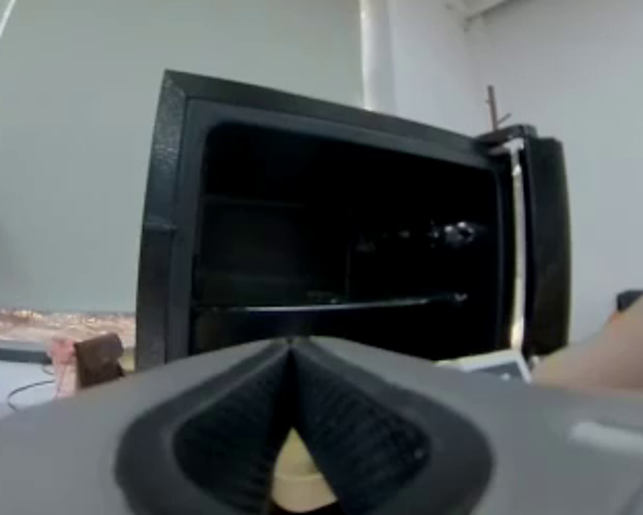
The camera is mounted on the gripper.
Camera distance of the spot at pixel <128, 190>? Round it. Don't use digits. Ninety-one centimetres
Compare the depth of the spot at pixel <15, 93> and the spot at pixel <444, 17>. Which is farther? The spot at pixel <444, 17>
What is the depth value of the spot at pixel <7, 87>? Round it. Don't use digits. Sixty centimetres
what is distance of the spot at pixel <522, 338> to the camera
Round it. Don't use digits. Thirty-three centimetres
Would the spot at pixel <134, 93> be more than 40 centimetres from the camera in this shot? Yep
